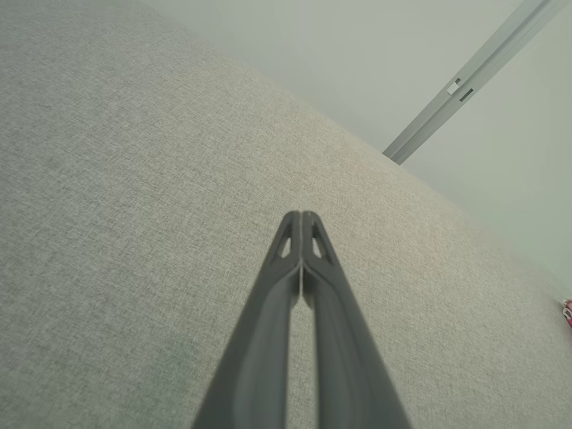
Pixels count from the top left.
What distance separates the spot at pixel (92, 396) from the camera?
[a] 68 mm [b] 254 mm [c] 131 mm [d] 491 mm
c

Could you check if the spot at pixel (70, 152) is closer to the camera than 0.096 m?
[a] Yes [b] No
b

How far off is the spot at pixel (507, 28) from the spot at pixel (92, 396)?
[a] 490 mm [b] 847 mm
b

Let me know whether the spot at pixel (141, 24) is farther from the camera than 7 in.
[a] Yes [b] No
a

